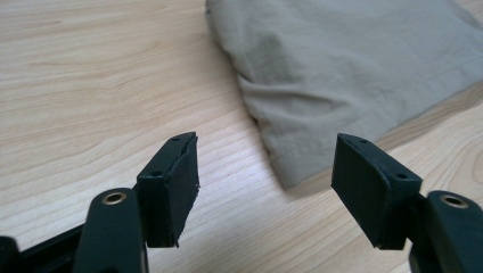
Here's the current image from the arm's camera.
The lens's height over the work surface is 14 cm.
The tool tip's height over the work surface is 5 cm.
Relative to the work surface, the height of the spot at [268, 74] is 3 cm.
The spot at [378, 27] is 5 cm above the work surface.
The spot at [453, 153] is 0 cm above the work surface.
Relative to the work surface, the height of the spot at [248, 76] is 2 cm.
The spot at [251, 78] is 2 cm above the work surface.
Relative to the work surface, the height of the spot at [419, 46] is 4 cm.
